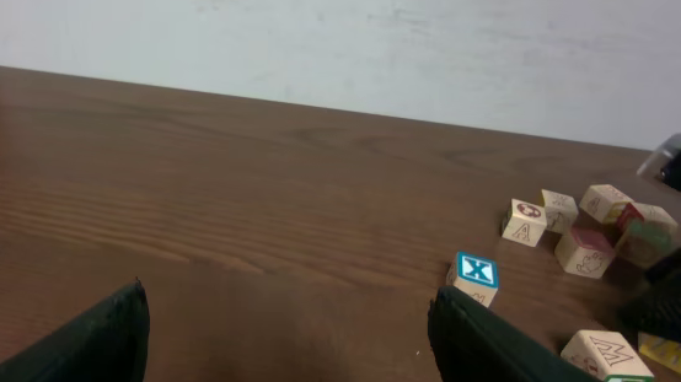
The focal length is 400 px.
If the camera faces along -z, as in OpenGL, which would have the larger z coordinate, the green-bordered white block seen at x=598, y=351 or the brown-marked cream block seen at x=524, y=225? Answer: the green-bordered white block
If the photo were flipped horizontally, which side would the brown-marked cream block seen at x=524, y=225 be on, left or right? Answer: left
